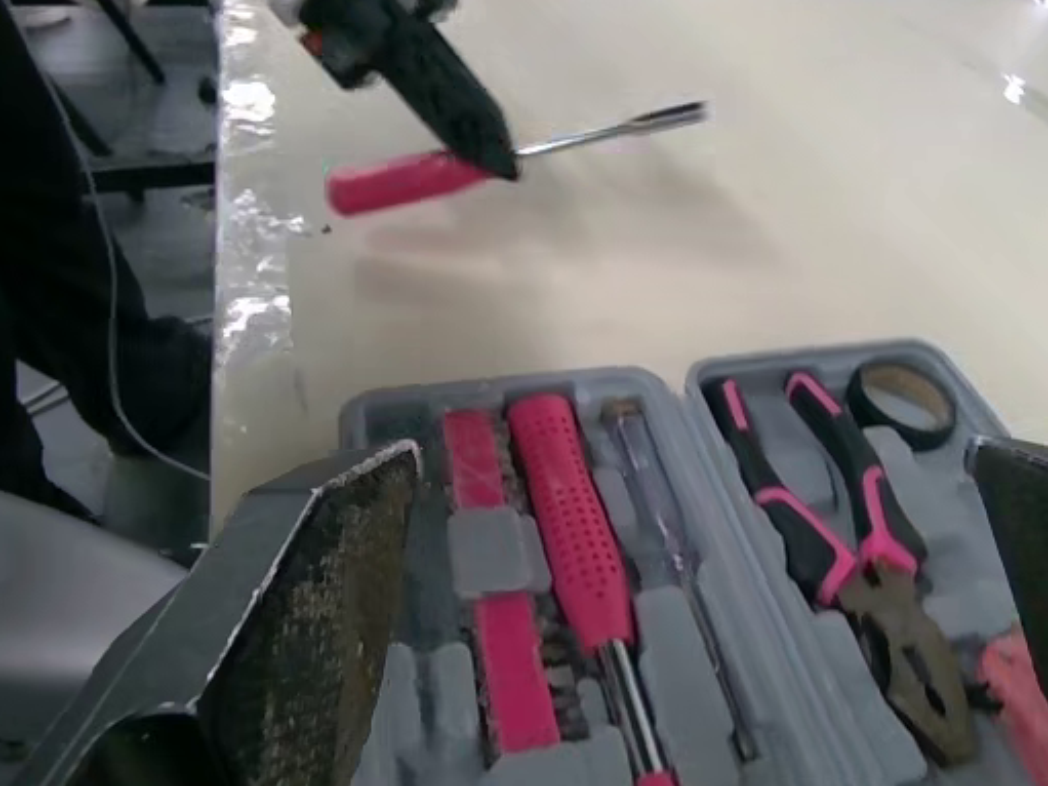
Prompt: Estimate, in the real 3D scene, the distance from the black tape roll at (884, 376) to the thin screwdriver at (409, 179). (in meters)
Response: 0.221 m.

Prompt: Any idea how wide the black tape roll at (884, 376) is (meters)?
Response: 0.043 m.

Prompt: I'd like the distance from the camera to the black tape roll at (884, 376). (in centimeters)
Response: 31.2 cm.

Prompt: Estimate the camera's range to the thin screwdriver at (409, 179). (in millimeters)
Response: 356 mm.

